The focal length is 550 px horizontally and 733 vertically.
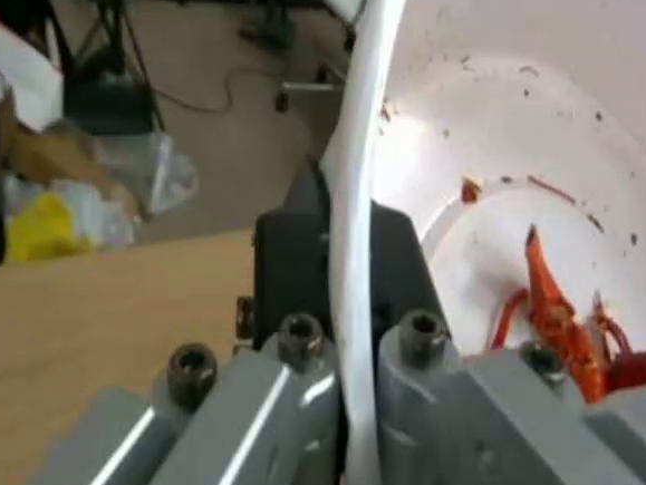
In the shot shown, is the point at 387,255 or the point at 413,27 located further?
the point at 413,27

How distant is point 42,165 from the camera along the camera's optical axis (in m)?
1.639

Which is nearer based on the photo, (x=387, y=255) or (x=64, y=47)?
(x=387, y=255)

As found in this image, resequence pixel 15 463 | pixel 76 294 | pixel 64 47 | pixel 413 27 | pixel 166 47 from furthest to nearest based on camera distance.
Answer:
pixel 166 47 → pixel 64 47 → pixel 76 294 → pixel 15 463 → pixel 413 27

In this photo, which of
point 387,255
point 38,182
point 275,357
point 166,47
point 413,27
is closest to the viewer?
point 275,357

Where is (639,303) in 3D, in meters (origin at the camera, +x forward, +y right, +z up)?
(0.231, 0.127, -0.018)

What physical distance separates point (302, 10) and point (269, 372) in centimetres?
345.5

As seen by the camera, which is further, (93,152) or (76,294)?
(93,152)

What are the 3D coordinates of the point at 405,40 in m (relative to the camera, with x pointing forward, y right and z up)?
(0.196, 0.030, 0.055)

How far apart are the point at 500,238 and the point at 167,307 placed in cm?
47.4

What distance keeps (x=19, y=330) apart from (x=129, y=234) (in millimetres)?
1082

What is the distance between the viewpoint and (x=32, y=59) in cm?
160.3

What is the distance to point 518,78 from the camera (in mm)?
228

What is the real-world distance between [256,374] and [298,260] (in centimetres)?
3.6

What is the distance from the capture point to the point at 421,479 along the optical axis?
4.02 inches

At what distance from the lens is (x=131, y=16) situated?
2.699 m

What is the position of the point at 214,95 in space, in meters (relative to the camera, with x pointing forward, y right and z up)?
(2.512, -0.510, 0.524)

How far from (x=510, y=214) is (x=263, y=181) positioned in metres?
2.061

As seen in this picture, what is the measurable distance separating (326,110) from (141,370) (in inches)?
89.48

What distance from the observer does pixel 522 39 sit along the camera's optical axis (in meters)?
0.223

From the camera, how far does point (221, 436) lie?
81 mm

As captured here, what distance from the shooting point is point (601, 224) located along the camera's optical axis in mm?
233

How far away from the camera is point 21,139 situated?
5.265 ft
